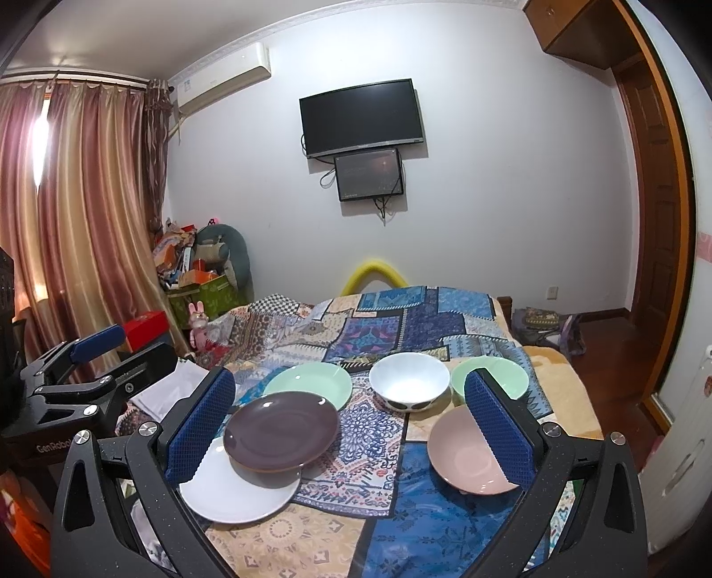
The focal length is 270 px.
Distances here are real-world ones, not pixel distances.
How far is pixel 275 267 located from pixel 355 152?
96.5 centimetres

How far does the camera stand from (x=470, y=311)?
837mm

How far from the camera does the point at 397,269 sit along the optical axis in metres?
1.737

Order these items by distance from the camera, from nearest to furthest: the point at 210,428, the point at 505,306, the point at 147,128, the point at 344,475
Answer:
the point at 210,428, the point at 344,475, the point at 505,306, the point at 147,128

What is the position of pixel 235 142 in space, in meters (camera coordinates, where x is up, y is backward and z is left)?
(1.127, -1.681, 0.829)

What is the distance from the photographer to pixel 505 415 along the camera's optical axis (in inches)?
3.03

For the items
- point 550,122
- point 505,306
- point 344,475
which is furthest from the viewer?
point 550,122

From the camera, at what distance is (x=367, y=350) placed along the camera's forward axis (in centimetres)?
78.5

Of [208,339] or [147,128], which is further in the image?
[147,128]

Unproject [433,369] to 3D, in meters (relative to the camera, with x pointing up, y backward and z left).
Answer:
(-0.140, -0.492, -0.162)

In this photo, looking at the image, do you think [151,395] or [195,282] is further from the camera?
[195,282]

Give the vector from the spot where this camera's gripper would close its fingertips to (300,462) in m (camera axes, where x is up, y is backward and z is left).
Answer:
(-0.191, -0.194, 0.067)

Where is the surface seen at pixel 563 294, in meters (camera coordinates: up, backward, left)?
(0.007, -1.515, -1.522)

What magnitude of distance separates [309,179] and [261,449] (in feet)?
5.398

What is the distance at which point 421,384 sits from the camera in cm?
49.3

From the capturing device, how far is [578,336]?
47.05 inches

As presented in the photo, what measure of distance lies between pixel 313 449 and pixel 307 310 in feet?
2.950

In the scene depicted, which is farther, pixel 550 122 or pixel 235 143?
pixel 235 143

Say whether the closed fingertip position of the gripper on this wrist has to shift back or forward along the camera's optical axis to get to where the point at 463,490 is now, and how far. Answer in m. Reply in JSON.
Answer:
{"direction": "forward", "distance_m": 0.101}

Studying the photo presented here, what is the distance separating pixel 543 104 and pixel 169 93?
117.84 inches

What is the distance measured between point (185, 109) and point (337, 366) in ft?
7.854

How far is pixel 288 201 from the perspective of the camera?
1.749 m

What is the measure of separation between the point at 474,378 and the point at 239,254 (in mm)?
1920

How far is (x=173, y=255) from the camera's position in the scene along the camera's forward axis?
5.528 ft

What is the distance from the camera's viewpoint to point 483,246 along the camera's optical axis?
155.9 cm

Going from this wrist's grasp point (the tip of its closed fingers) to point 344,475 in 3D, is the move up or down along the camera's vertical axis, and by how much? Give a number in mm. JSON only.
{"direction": "down", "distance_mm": 214}

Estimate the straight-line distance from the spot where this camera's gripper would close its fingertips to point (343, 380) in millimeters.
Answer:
435
